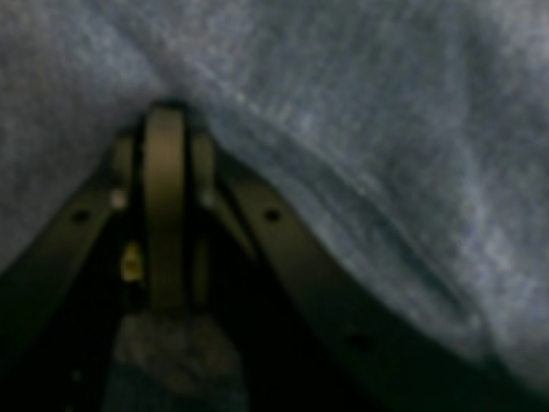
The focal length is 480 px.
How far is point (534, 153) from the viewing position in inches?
4.65

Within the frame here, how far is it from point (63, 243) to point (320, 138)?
0.065m

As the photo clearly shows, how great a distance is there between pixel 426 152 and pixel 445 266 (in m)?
0.026

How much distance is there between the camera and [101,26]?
10.6 centimetres

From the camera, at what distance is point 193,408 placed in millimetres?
113

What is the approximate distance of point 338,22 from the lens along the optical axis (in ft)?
0.374

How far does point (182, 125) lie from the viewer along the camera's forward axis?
0.322 feet

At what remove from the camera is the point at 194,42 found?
10.9 cm

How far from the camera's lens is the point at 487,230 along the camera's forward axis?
119 millimetres

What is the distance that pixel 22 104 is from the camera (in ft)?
0.331

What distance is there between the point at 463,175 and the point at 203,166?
6.0 cm

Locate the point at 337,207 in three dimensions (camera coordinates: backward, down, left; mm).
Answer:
(-117, 0, -14)

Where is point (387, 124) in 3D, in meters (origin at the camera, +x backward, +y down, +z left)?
(-0.117, -0.019, -0.025)

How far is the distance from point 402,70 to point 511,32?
24 mm

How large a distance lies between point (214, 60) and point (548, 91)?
0.238ft

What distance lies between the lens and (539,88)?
4.52 inches

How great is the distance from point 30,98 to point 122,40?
0.026 metres

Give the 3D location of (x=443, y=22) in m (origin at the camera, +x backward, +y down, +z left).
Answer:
(-0.115, -0.042, -0.037)
